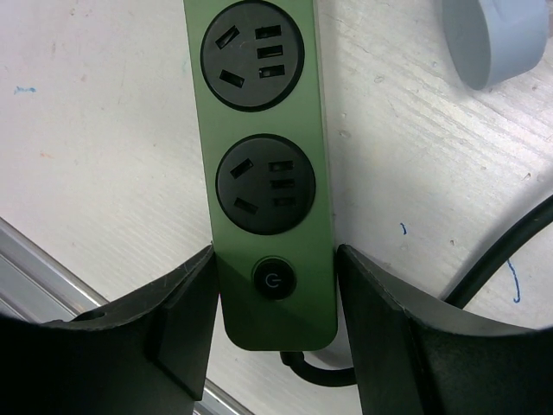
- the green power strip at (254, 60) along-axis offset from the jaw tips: 0.032 m
